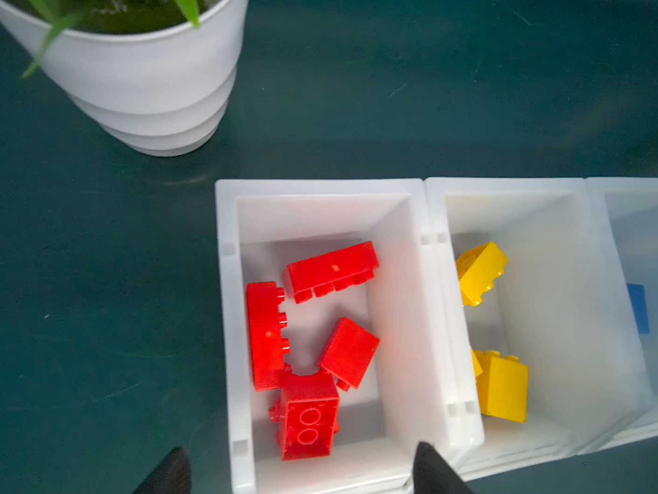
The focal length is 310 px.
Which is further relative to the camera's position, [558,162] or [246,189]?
[558,162]

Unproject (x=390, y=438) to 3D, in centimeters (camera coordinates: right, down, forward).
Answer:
(4.4, 12.9, 22.0)

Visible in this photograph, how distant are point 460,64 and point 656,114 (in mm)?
243

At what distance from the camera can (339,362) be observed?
215mm

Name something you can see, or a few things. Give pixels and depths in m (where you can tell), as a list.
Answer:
- yellow legos [502, 386]: 0.227 m
- red legos [333, 270]: 0.216 m
- blue lego [639, 309]

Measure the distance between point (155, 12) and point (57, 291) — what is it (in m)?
0.169

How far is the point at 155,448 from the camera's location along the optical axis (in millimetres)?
185

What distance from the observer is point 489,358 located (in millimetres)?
233

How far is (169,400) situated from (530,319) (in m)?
0.269

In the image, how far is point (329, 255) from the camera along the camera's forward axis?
0.716 feet

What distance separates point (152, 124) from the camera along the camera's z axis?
0.182 m

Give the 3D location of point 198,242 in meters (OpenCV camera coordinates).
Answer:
(-0.098, -0.003, 0.225)

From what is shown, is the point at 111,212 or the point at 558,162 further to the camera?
the point at 558,162

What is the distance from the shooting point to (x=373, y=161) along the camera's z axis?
283 millimetres

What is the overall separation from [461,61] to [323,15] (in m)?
0.142

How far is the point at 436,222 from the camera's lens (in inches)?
7.54

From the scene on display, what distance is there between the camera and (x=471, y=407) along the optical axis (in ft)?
0.555

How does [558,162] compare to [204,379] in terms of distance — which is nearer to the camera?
[204,379]
